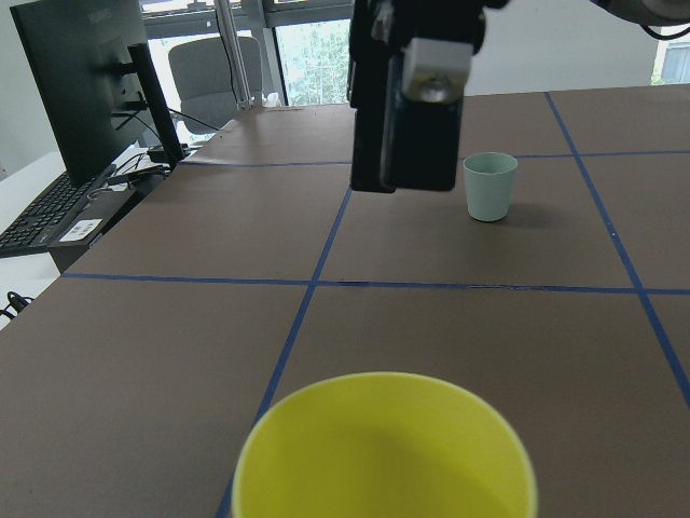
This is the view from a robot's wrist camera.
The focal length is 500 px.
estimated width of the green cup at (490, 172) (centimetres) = 7
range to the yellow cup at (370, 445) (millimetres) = 164
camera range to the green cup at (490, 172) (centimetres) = 77
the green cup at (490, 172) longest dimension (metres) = 0.10
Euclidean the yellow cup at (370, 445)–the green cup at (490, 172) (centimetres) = 67
